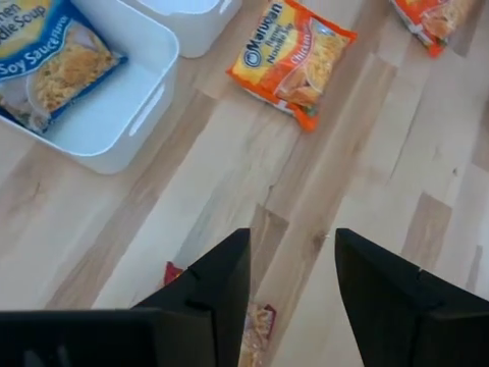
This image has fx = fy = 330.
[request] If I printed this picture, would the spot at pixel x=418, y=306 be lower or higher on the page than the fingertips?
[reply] Lower.
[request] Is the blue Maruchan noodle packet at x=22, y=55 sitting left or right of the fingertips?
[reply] Left.
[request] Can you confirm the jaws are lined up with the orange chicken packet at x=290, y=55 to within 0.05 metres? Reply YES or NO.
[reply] NO.
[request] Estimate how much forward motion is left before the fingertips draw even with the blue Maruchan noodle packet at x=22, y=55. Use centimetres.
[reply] 19.6 centimetres.
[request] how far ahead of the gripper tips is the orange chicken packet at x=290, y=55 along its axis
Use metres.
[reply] 0.298 metres.
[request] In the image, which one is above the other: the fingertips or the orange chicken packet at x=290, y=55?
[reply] The orange chicken packet at x=290, y=55.
